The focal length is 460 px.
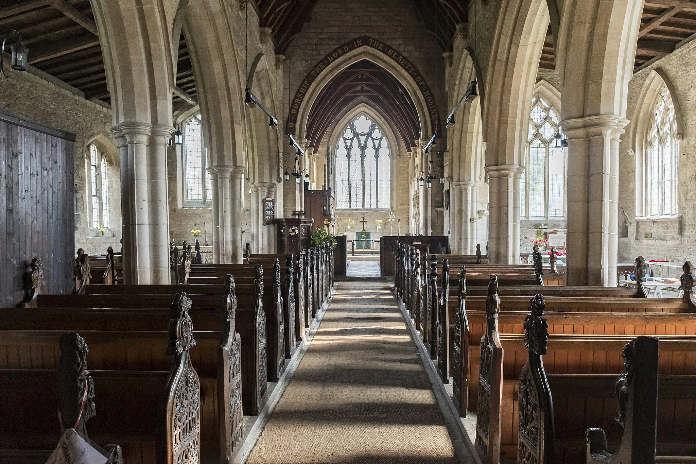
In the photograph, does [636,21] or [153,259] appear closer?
[636,21]

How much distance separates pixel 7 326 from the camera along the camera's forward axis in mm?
2996

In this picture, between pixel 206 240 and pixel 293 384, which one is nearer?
pixel 293 384

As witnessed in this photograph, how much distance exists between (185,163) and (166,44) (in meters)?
11.4

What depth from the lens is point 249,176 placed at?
1302 centimetres

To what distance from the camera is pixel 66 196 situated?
4.40 meters

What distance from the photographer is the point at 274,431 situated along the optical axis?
2973mm

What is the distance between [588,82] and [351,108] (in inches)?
766

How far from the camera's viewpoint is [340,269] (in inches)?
507

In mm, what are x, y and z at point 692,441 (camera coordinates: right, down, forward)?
(1432, 871, 1914)

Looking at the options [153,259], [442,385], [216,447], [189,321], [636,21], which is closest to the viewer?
[189,321]

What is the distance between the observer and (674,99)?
996 centimetres

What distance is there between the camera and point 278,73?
45.1 ft

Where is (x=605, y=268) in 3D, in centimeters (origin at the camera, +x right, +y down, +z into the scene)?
(275, 39, 492)

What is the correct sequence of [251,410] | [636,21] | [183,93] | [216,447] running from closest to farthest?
[216,447] → [251,410] → [636,21] → [183,93]

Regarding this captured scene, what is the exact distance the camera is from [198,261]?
8.52 meters

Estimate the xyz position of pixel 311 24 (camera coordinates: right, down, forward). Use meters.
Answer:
(-1.11, -6.33, 14.10)

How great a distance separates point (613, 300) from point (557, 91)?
39.4 ft

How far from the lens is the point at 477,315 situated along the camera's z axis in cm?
313

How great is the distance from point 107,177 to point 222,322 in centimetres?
1292

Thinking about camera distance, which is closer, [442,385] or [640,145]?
[442,385]

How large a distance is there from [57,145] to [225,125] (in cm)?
499

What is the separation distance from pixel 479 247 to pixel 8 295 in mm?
7367
